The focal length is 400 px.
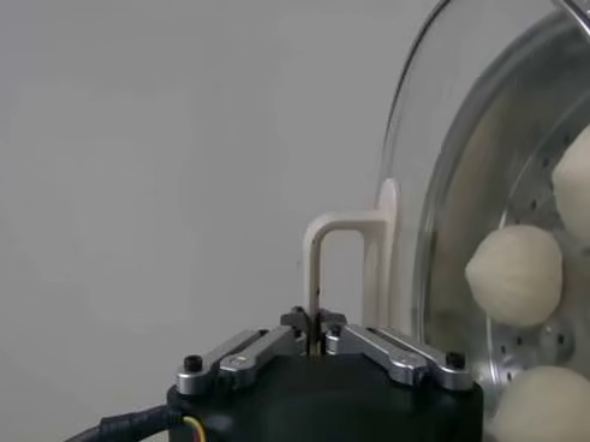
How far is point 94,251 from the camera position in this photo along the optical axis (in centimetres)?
53.2

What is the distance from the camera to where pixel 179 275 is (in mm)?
544

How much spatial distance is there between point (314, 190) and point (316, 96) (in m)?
0.121

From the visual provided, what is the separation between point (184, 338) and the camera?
1.842 feet

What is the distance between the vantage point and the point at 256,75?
0.504 metres

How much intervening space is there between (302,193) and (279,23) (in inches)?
8.53

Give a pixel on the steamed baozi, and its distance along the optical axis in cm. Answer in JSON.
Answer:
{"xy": [517, 275], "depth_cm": 27.4}

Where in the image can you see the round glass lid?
(419, 156)

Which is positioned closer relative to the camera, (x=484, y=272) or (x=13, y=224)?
(x=484, y=272)

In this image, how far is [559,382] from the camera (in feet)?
0.761

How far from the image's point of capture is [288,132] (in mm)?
517

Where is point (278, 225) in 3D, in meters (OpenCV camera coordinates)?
(-0.023, 0.006, 0.537)

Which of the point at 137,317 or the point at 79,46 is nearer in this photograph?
the point at 79,46

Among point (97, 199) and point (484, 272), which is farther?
point (97, 199)

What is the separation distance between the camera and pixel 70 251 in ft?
1.740

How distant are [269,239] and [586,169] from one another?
1.280 ft

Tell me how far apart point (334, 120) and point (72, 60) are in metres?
0.339

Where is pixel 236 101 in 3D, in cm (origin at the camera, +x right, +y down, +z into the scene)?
(-7.6, -15.3, 50.8)

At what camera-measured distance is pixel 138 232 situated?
0.530m
